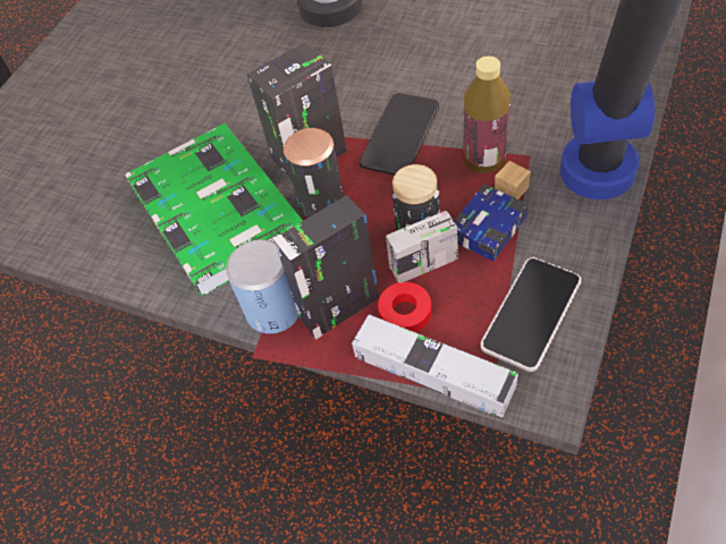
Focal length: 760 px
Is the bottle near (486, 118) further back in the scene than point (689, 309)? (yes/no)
No
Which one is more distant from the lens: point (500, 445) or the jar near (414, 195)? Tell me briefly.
It's point (500, 445).
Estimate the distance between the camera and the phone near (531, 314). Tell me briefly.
0.944 m.
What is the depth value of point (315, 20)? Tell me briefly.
The camera is 1.307 m from point (315, 20).
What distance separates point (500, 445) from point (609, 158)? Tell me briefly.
0.697 m or so.
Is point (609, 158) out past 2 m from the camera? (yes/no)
No
